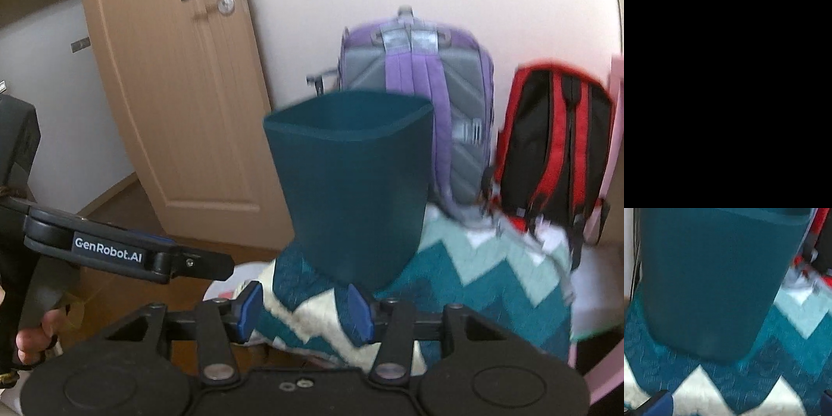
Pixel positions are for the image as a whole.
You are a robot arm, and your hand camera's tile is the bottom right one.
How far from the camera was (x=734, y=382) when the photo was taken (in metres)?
0.469

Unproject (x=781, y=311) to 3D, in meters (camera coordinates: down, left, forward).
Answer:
(-0.002, -0.122, 0.619)

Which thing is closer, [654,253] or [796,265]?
[654,253]

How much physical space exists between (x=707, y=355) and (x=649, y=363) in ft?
0.341

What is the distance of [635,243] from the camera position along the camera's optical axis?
30.06 inches

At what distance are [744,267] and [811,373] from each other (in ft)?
0.938

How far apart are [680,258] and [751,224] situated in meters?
0.104

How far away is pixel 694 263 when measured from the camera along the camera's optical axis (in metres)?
0.338

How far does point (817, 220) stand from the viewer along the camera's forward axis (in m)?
0.664

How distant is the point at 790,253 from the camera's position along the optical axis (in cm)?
32.6

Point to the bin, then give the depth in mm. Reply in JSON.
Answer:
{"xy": [720, 255], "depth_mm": 322}

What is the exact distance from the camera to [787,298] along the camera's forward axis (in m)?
0.654

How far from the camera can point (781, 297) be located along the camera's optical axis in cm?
65.4

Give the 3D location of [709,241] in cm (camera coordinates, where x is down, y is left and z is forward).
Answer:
(-8.2, 2.2, 31.1)

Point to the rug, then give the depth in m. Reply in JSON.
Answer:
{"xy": [757, 377], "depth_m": 0.483}

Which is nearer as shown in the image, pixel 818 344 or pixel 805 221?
pixel 805 221

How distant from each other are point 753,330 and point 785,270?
0.402ft

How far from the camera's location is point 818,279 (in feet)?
2.290

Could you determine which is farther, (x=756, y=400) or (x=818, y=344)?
(x=818, y=344)
